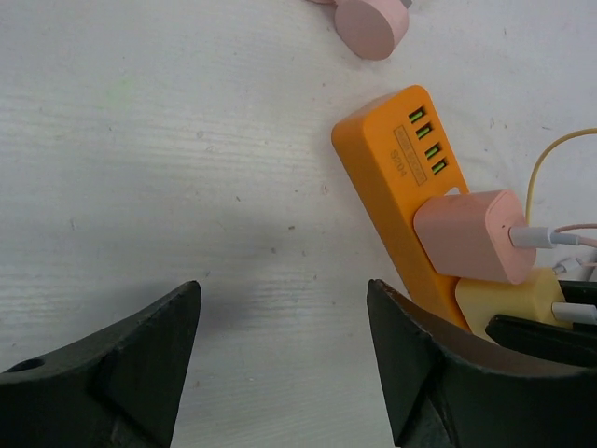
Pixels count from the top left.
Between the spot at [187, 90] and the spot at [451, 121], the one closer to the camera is the spot at [187, 90].
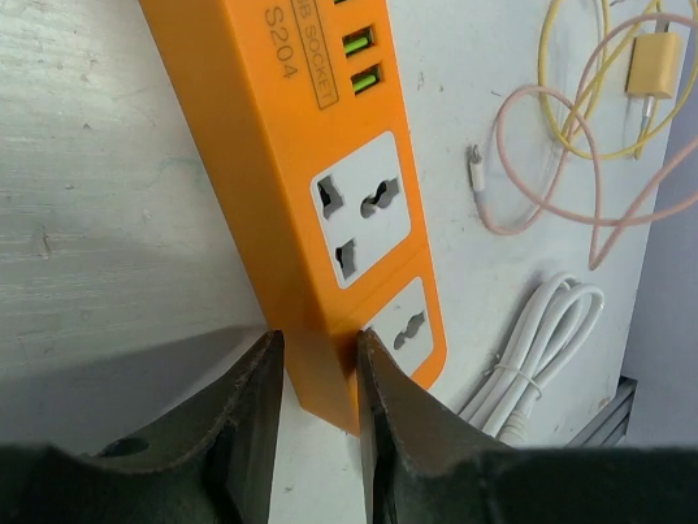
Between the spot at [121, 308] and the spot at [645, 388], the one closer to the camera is the spot at [121, 308].
